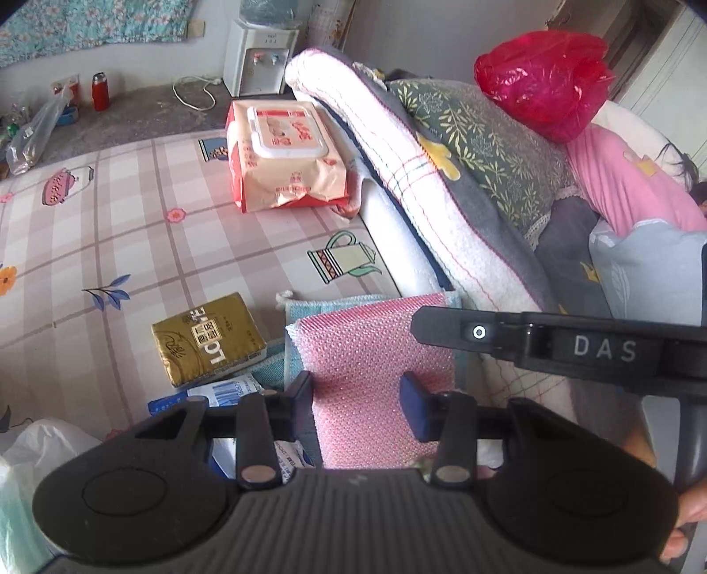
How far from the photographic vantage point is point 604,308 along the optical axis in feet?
1.280

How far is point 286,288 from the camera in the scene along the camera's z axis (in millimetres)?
290

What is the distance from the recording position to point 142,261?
257 mm

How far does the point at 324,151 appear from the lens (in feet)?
1.050

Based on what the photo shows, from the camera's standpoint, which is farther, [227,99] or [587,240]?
[227,99]

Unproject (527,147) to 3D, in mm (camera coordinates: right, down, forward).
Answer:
(279, -252, 450)

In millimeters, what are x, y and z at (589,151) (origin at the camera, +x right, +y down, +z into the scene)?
(527, -338, 556)

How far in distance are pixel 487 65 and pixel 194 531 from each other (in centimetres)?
67.6

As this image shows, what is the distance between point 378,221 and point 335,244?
2.31 inches

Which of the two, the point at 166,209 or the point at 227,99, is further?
the point at 227,99

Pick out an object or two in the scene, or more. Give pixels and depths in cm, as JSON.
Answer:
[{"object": "gold packet", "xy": [207, 337], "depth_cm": 21.3}, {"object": "red plastic bag", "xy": [543, 81], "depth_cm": 40.2}]

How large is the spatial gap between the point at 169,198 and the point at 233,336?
194 mm

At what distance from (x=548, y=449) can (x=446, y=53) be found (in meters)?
2.345

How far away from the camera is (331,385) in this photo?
5.83 inches

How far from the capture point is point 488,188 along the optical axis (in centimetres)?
35.4

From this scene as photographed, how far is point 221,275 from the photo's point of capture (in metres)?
0.276

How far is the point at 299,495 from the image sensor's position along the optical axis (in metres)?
0.055

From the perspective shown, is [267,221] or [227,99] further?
[227,99]
